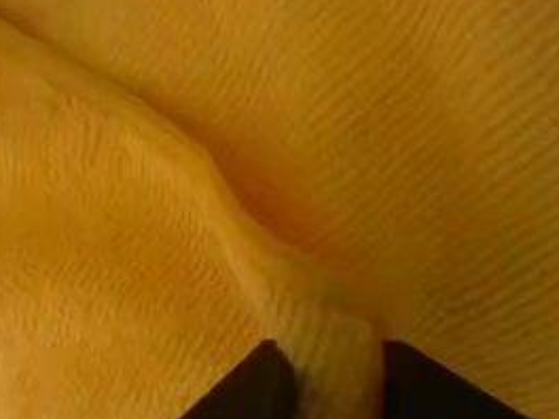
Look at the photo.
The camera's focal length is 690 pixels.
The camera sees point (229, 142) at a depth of 12.6 cm.
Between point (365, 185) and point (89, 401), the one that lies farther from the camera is point (89, 401).
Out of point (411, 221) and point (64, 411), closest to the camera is point (411, 221).
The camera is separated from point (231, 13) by 12.3 cm.
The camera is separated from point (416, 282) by 11.1 cm.
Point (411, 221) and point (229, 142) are 3.7 cm apart.
